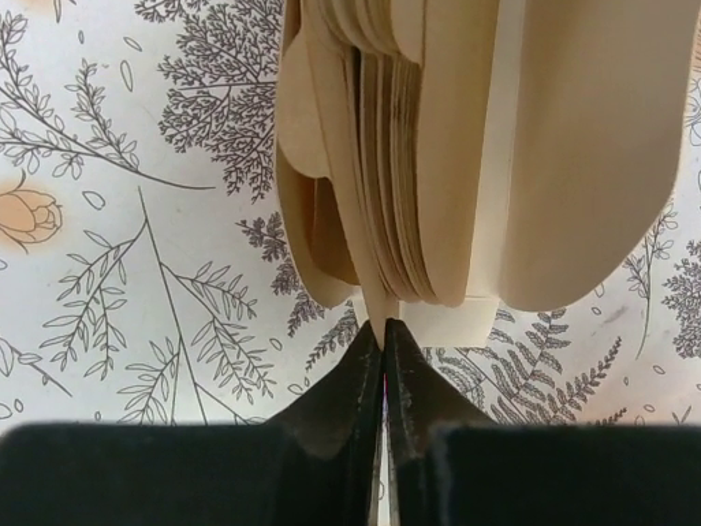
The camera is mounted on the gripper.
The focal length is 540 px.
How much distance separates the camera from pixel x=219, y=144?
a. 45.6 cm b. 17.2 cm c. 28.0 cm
b.
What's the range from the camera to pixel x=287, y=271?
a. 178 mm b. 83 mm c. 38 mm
a.
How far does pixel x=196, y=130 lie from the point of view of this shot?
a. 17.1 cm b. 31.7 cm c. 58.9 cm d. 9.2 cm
a.
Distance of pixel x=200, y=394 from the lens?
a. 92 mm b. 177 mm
b.
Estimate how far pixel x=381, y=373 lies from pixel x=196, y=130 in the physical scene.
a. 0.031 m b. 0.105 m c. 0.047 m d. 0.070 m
b.
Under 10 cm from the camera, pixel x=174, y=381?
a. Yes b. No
b.
